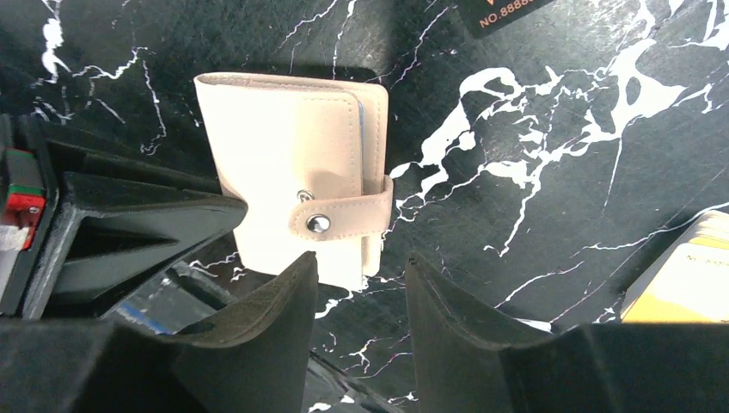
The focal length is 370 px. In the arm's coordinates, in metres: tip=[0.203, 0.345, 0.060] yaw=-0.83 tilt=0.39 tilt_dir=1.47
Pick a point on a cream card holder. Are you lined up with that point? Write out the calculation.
Cream card holder: pixel (284, 164)
Spot straight below the gripper: (372, 229)
Gap right in the image ~ -0.041 m
Gap up in the image ~ 0.025 m
Image right, in the arm's axes = (cos(yaw), sin(yaw)) = (cos(-0.83), sin(-0.83)) = (0.675, -0.738)
Image up, in the arm's axes = (-sin(yaw), cos(yaw)) = (0.738, 0.675)
Move = gap right * image right + gap up * image up = -0.041 * (0.675, -0.738) + 0.025 * (0.738, 0.675) = (-0.009, 0.047) m
Target = tip + move = (0.203, 0.345) + (-0.009, 0.047) = (0.194, 0.392) m
Distance to move = sqrt((-0.009)**2 + 0.047**2) = 0.048 m
Lined up (within 0.02 m)? 0.048 >= 0.02, so no
